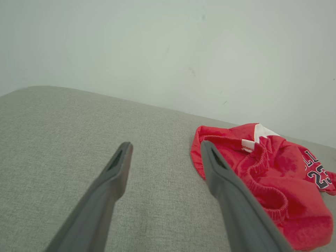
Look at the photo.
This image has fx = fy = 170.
<question>Give me the depth of the point at column 7, row 79. (in inches) No need to be exact. Write numbers in words.</question>
<answer>Twenty-four inches.</answer>
<question>Give me the depth of the point at column 46, row 79. (in inches) No need to be exact. Write numbers in words.</question>
<answer>Twenty-four inches.</answer>
<question>Give me the depth of the point at column 117, row 136. (in inches) No need to be exact. Write numbers in words.</question>
<answer>Eleven inches.</answer>
